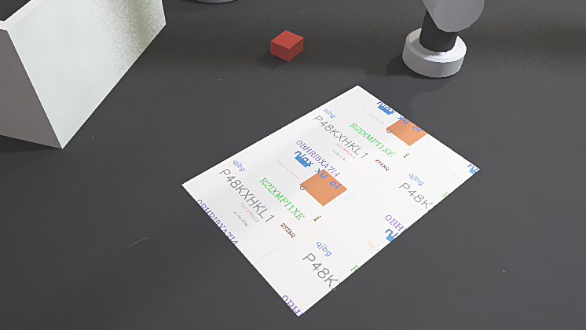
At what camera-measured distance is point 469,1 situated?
2.061 ft

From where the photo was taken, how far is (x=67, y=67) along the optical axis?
1.880 feet

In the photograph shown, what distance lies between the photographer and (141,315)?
0.457 metres

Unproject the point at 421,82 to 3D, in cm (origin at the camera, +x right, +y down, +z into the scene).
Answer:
(19.0, -12.2, 70.6)

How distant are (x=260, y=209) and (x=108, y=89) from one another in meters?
0.299

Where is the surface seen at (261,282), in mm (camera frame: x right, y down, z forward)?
(-31, 118, 483)

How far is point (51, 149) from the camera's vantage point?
0.596 m

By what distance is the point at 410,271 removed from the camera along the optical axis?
497 millimetres

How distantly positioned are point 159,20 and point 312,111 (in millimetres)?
310

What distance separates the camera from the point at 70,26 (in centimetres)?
56.1

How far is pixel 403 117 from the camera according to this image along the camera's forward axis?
0.654 meters

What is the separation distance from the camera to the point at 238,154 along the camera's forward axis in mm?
599

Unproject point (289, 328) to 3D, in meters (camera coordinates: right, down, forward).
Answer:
(-0.003, 0.153, 0.453)

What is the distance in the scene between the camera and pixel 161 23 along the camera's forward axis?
777 millimetres
